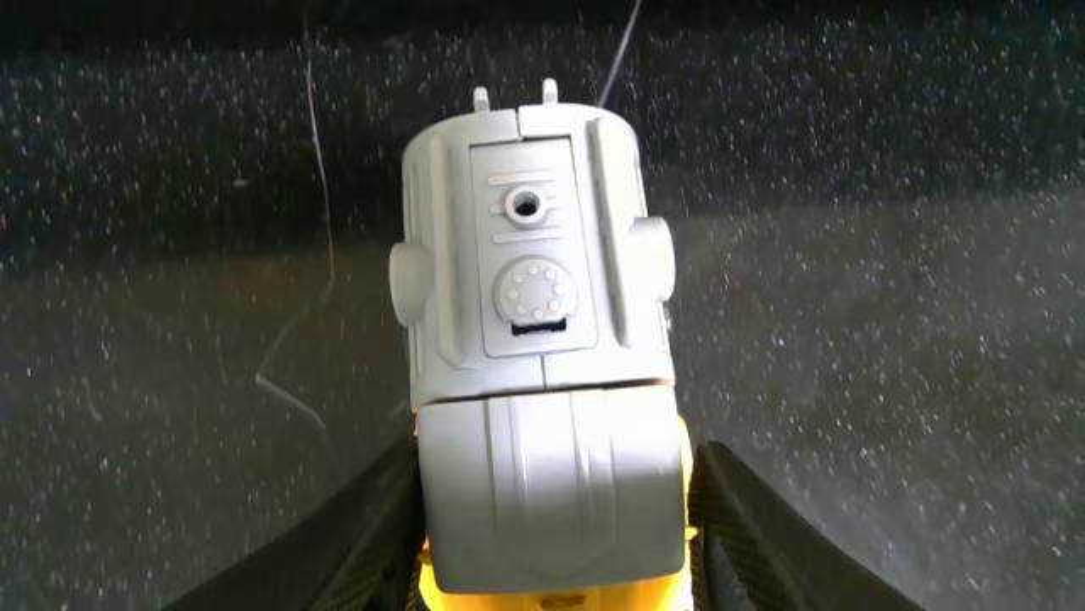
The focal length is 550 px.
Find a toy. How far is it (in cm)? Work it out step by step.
Position in the image: (534, 306)
Endpoints: (408, 361), (667, 340)
Apparent size = √((667 - 408)² + (361 - 340)²) = 260 px
True size ≈ 4.1 cm
Depth = focal length × true size / apparent size = 550 × 4.1 / 260 = 8.7 cm
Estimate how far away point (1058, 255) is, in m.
0.171
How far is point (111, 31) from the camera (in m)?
0.175
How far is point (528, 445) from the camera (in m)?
0.081
